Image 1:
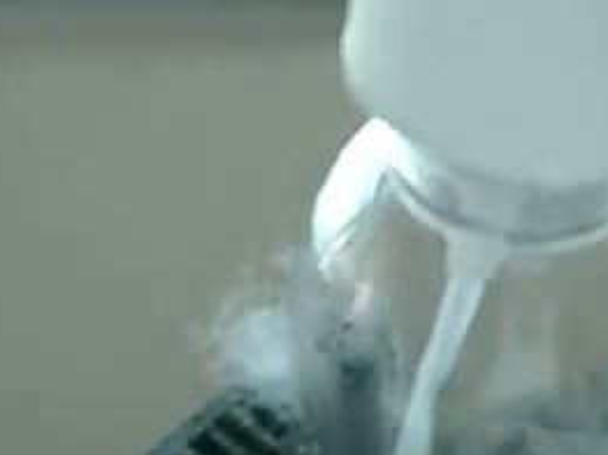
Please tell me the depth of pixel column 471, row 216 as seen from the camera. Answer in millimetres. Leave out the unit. 81
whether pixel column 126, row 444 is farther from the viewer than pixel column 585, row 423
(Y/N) Y.
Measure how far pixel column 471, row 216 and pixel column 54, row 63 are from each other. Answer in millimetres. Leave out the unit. 405
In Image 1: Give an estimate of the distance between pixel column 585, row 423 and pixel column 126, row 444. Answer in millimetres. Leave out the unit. 349
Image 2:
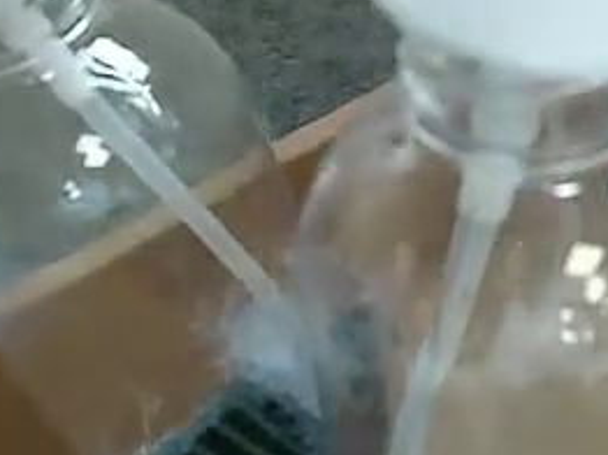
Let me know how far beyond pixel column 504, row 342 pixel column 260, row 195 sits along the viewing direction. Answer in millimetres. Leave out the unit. 44
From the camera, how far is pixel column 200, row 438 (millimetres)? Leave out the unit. 104
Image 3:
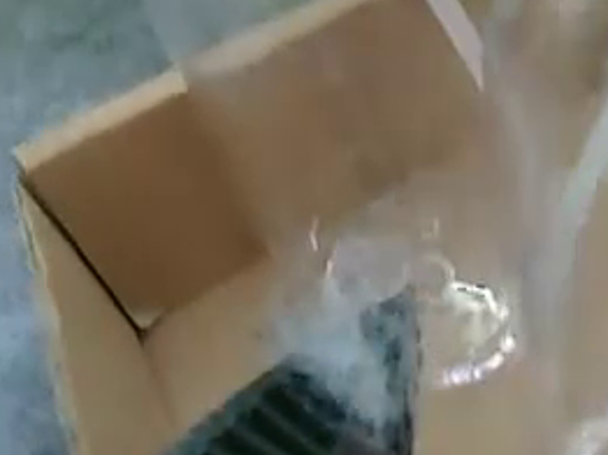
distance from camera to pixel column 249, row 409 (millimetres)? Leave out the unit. 110
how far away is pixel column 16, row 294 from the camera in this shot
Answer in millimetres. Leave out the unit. 201
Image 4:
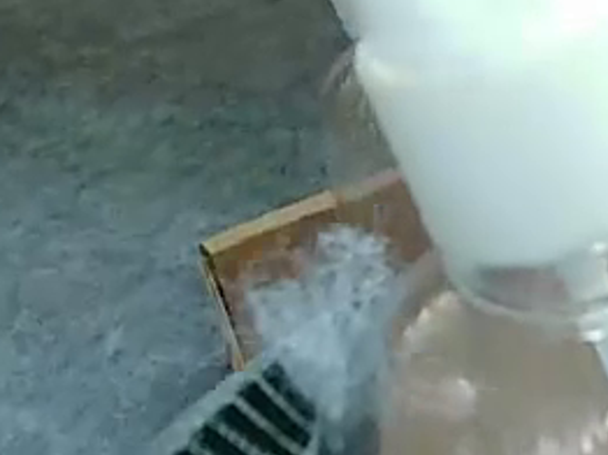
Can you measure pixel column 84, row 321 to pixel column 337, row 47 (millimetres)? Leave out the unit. 139
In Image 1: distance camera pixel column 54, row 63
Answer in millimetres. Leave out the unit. 462
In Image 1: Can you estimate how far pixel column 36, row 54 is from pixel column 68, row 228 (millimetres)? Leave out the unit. 79
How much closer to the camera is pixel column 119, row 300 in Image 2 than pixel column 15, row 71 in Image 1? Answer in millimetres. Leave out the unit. 337
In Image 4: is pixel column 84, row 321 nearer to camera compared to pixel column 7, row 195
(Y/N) Y.
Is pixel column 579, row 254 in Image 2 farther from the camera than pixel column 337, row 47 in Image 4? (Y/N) N.
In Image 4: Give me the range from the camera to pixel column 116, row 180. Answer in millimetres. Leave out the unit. 344
